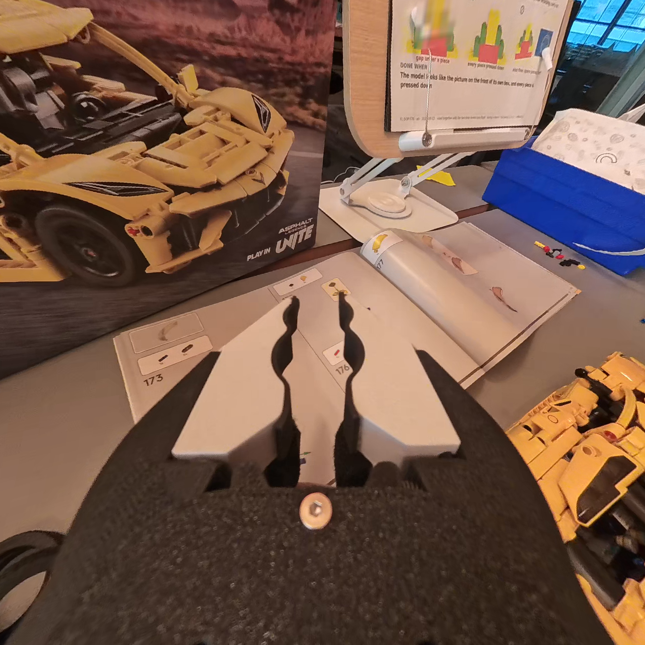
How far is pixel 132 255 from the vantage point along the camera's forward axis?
0.663 ft

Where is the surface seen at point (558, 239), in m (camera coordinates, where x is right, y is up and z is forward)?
(0.408, 0.144, 0.467)

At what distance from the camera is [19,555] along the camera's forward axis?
13.4cm

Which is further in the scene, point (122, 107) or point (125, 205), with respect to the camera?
point (125, 205)

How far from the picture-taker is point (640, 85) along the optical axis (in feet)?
15.05

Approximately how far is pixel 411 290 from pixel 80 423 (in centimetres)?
30.0

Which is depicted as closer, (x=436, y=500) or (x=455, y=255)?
(x=436, y=500)

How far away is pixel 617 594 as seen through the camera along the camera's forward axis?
0.406 ft

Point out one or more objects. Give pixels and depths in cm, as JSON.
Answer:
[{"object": "open instruction booklet", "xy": [436, 300], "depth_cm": 27.9}, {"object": "blue bin", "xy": [558, 202], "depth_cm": 44.8}, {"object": "part-built yellow Lego car", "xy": [575, 471], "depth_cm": 15.4}, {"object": "printed sheet", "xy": [454, 70], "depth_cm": 26.9}, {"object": "loose black tyre", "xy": [20, 572], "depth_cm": 11.5}]

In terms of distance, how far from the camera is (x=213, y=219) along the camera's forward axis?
230mm

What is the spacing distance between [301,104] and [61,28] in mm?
152

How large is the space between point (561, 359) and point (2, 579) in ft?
1.41

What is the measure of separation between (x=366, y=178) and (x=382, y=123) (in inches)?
4.75

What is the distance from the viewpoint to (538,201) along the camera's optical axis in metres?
0.47

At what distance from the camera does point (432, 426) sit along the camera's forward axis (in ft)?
0.23

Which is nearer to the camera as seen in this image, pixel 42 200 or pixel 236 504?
pixel 236 504

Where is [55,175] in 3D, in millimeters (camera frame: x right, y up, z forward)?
(-148, 81, 150)

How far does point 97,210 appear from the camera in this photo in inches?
6.75
